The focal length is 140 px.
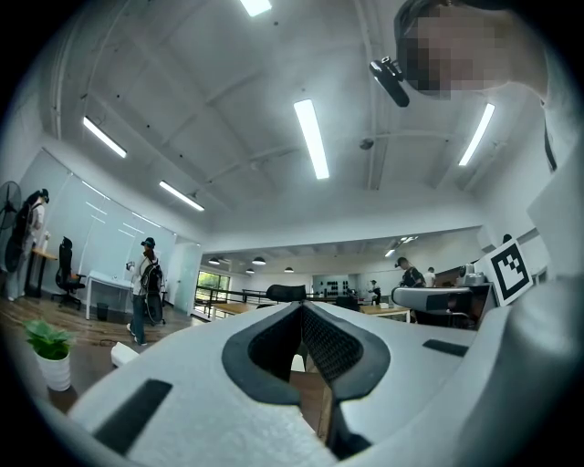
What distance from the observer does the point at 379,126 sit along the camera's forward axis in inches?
71.09

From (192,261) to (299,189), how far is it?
419.9 centimetres

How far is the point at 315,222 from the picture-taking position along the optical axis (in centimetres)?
320.8

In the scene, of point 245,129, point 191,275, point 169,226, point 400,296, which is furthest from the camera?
point 191,275

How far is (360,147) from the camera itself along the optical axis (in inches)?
62.02

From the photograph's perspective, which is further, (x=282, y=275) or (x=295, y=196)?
(x=282, y=275)

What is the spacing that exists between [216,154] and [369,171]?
3438mm

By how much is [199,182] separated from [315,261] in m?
4.483

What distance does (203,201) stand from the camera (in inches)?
156.42

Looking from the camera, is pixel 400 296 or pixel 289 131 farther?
pixel 289 131

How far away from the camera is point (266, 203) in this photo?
12.921ft

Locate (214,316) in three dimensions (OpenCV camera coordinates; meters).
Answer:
(-1.491, 1.532, 2.077)

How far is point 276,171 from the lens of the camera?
319.7 centimetres

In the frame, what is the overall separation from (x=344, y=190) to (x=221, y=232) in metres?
3.919

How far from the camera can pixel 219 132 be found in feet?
7.220

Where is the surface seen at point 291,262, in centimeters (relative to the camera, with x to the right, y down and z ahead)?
(-19.1, 110.5, 518.1)

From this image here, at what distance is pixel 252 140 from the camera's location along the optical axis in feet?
8.098

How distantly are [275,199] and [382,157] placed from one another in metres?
2.880

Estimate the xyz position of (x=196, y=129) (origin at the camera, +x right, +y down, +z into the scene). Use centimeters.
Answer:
(-202.8, -212.3, 203.2)

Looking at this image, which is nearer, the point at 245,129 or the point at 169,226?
the point at 245,129

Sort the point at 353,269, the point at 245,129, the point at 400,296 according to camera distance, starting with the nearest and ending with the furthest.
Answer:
the point at 400,296
the point at 245,129
the point at 353,269

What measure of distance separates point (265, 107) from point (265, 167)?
54.40 inches

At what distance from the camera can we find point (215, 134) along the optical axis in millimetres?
2230
